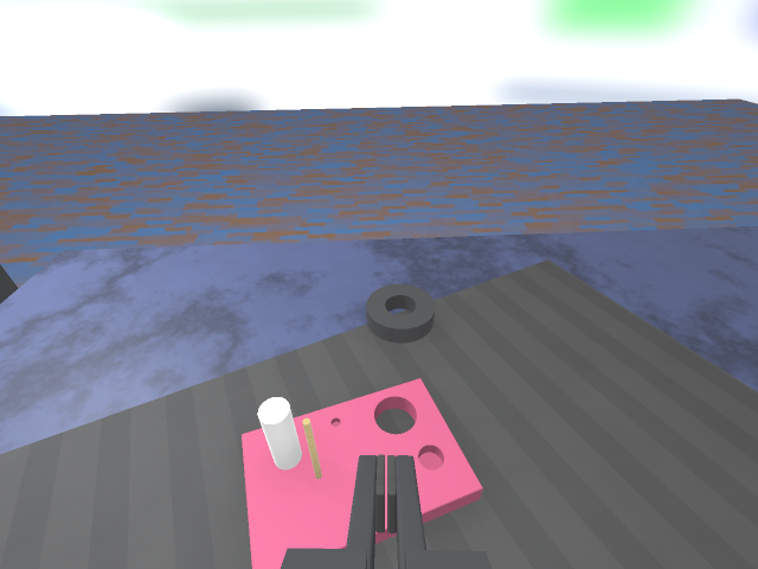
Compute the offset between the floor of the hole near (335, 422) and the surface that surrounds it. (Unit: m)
approx. 0.005 meters
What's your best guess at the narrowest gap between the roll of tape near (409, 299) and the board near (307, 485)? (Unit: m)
approx. 0.056 meters
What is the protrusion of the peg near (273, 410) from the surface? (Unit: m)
approx. 0.054 meters
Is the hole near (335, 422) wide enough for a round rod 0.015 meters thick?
no
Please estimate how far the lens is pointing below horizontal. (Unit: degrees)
approx. 37°
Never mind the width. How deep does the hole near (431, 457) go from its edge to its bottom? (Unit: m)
approx. 0.010 meters
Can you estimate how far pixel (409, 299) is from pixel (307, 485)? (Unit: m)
approx. 0.206 meters
